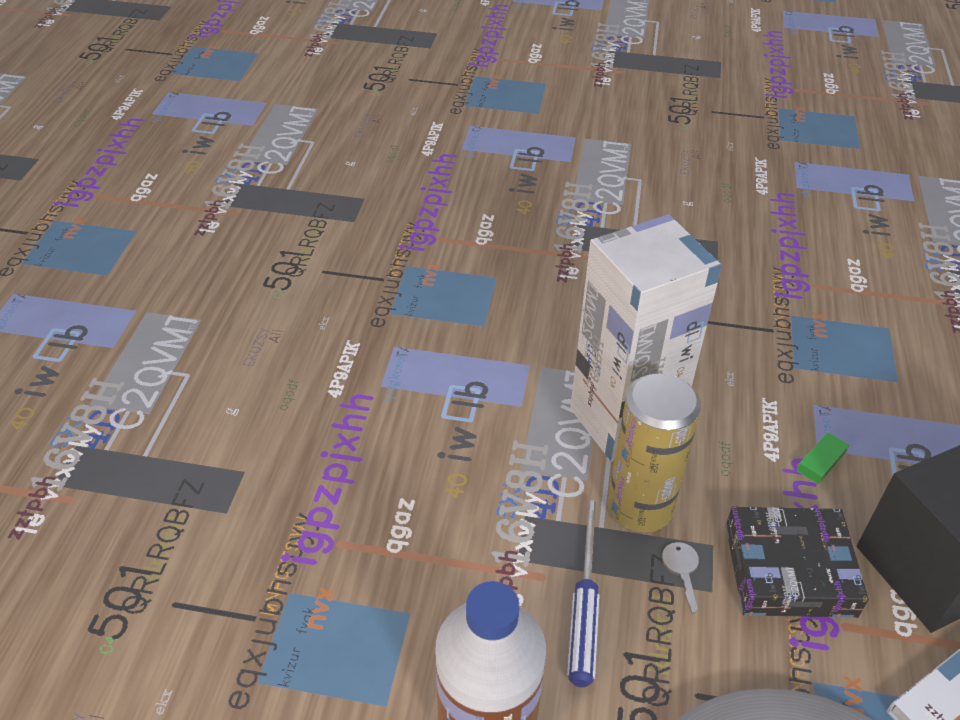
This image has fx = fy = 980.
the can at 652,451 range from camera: 69.5 centimeters
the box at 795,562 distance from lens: 72.3 centimeters
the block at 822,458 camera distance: 81.3 centimeters
